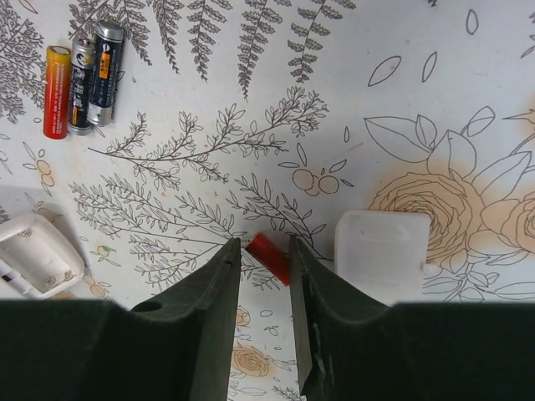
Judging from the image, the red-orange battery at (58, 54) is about 4.2 cm long.
